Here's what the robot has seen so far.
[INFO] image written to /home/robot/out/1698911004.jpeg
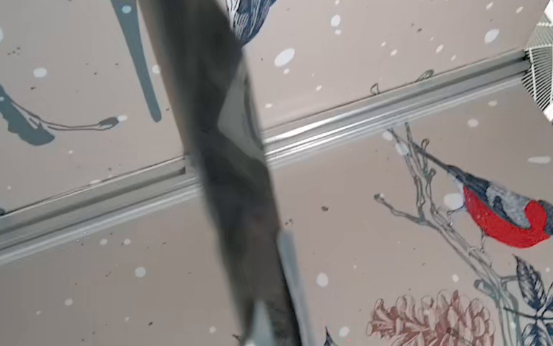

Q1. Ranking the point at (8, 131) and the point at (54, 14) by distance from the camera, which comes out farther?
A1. the point at (8, 131)

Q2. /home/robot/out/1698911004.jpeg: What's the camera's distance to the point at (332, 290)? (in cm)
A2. 61.7 cm

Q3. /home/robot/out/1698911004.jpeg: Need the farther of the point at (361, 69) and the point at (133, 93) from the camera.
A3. the point at (361, 69)

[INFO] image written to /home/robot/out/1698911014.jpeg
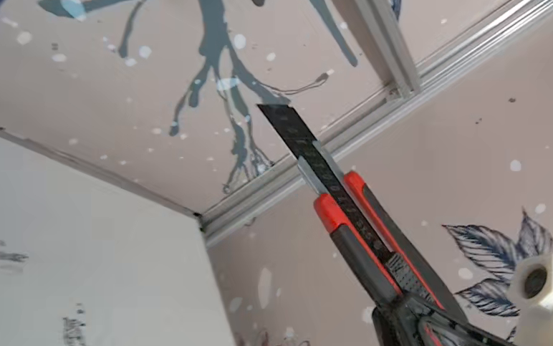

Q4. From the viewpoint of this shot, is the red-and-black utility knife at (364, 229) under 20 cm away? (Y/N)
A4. N

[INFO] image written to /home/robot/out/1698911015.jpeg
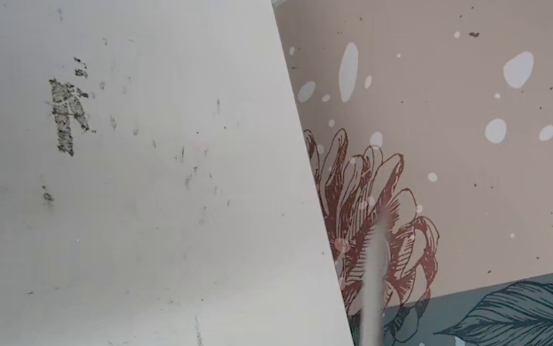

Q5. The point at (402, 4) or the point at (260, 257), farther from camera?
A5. the point at (402, 4)

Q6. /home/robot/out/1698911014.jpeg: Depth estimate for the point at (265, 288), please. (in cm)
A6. 81.7 cm

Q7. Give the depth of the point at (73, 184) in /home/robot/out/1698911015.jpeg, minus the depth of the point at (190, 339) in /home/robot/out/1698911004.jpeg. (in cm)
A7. -27.2 cm

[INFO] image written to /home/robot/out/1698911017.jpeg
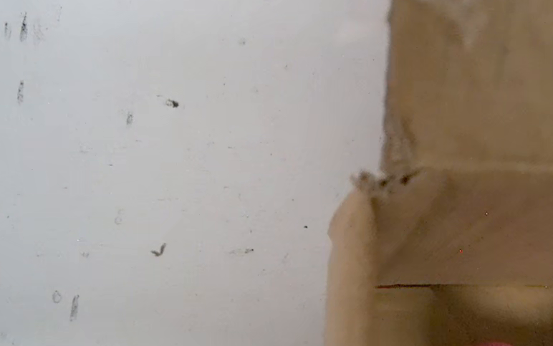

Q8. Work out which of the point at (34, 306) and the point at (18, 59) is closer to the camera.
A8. the point at (34, 306)

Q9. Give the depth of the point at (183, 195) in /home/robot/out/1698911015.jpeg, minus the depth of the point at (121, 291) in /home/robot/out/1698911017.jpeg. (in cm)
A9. 14.0 cm

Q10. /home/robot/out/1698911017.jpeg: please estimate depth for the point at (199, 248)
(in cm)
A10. 24.7 cm

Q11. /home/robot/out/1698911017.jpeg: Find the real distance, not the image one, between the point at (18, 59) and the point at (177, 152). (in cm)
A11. 10.8 cm

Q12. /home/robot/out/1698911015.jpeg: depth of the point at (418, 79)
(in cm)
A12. 56.0 cm

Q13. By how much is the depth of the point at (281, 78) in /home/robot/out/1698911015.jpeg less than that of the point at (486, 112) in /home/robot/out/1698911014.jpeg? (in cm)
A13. 15.1 cm

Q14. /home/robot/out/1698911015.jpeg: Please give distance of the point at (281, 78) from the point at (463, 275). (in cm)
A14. 29.1 cm

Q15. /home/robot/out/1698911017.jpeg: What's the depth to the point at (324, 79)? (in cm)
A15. 27.0 cm

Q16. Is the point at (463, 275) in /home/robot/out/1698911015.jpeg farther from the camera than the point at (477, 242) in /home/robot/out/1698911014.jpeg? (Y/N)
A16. N

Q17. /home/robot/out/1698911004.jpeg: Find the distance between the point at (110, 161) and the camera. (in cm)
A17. 63.2 cm

